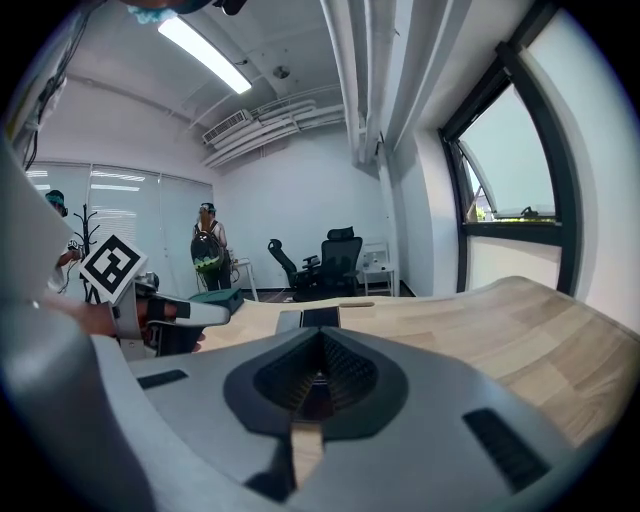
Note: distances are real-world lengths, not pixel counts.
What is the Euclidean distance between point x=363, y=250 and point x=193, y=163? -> Best guess: 325.0 cm.
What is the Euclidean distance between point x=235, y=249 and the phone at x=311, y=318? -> Best guess: 294.4 cm.
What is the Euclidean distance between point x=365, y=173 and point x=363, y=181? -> Best guess: 12.7 cm.
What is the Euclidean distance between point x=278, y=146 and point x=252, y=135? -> Best guess: 51.8 cm.
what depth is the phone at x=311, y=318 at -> It's roughly 25.7 cm from the lens.
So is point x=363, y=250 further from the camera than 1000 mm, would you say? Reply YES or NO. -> YES
